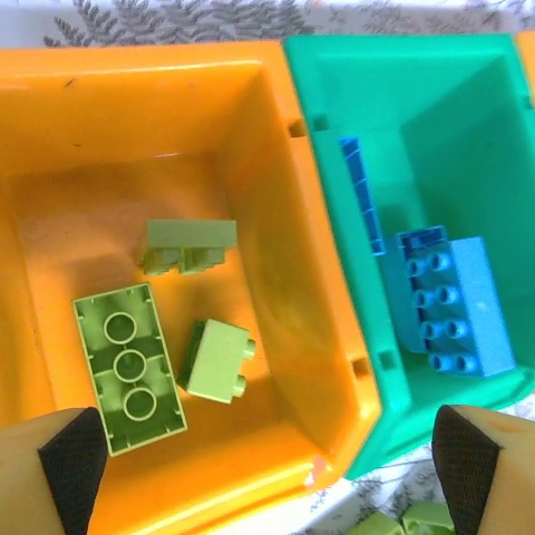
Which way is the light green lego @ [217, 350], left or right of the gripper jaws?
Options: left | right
left
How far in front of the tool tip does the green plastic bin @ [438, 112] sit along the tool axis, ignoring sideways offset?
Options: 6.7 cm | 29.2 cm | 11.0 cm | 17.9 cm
17.9 cm
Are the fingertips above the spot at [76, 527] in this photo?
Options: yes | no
yes
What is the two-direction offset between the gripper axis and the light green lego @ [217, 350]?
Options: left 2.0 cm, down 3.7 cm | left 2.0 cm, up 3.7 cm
left 2.0 cm, down 3.7 cm
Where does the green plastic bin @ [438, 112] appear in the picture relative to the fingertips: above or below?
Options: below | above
above
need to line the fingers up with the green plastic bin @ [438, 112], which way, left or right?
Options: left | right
right
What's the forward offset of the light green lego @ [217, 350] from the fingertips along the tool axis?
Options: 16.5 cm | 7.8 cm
7.8 cm
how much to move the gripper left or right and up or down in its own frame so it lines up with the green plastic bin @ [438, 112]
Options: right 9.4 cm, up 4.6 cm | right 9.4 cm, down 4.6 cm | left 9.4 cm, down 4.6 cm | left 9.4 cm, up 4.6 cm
right 9.4 cm, up 4.6 cm
